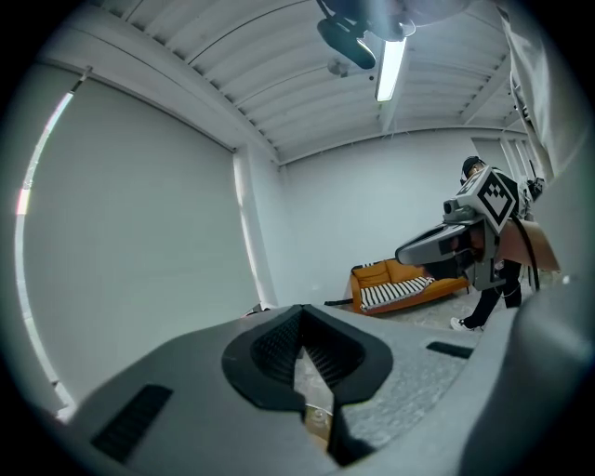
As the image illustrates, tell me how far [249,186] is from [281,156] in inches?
51.44

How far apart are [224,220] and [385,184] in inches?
99.30

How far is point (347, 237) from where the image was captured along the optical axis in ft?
7.695

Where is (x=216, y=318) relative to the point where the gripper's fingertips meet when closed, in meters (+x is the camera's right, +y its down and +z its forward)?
(-0.701, 0.634, 0.872)

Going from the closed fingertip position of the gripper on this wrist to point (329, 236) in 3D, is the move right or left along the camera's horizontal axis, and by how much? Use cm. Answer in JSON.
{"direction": "right", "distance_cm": 53.7}

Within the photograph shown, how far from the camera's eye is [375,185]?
2185 millimetres

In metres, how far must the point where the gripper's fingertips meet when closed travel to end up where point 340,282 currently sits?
2.522

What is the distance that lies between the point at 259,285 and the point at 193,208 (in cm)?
110.6

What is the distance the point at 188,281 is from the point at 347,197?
8.022 ft

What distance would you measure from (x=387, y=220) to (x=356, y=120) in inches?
71.34

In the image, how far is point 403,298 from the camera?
1.478 m

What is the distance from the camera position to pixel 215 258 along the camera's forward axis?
114.9 centimetres

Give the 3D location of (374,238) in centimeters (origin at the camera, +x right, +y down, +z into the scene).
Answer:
(128.7, 2.8, 221.9)

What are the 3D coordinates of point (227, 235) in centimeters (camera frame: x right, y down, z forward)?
(-73.3, -1.2, 135.2)

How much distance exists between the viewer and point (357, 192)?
7.470 feet

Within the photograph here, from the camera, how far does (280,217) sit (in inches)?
86.84

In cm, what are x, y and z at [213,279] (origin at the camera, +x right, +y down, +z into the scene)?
(-73.6, 36.8, 107.6)

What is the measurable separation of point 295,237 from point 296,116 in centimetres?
200.0

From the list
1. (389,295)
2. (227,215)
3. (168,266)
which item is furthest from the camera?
(389,295)

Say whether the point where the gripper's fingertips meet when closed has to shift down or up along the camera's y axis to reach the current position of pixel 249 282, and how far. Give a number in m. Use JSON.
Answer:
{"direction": "down", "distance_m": 0.466}

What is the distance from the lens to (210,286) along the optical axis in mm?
1029

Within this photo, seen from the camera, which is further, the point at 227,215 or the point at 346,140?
the point at 346,140

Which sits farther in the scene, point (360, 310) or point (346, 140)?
point (346, 140)

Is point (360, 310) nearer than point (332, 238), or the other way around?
point (360, 310)

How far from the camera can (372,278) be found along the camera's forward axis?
6.614 ft

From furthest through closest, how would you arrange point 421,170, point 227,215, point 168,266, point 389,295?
point 421,170 → point 389,295 → point 227,215 → point 168,266

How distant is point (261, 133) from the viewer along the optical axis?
6.174 feet
